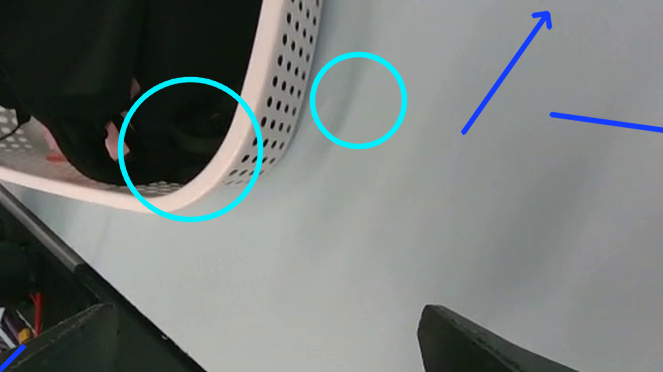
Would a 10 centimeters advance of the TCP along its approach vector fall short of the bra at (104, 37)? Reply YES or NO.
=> YES
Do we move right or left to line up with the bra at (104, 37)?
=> left
